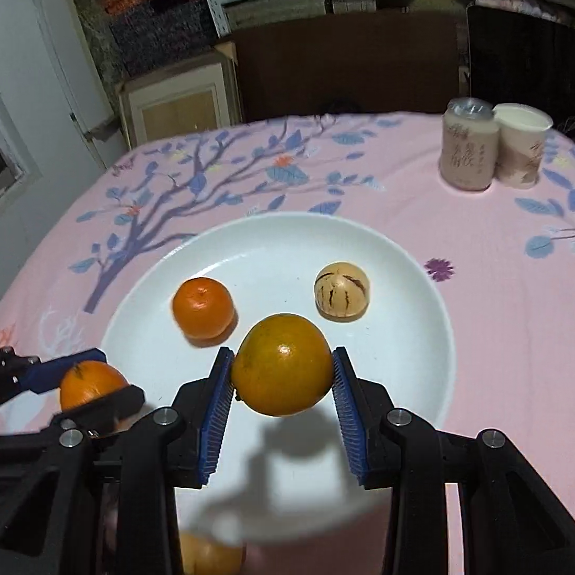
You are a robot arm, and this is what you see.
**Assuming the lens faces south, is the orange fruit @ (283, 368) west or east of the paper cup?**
east

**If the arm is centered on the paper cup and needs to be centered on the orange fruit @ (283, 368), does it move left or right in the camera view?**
left

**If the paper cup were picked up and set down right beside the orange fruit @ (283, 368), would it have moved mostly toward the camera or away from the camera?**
toward the camera

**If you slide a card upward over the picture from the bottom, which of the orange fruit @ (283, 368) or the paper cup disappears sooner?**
the orange fruit

